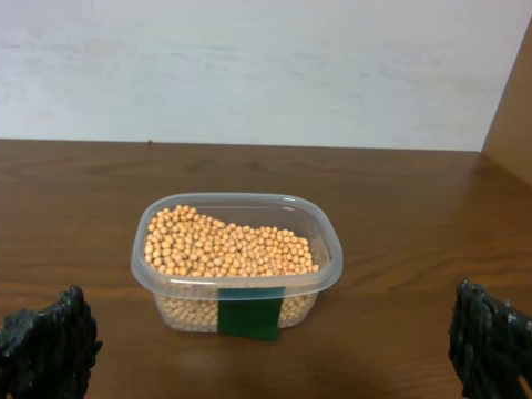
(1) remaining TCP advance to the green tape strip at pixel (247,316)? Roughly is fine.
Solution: 0.13m from the fingertips.
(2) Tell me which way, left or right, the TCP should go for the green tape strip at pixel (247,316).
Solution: Confirmed: left.
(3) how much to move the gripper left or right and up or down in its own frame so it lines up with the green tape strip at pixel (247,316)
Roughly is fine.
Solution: Move 0.01m to the left and 0.12m down.
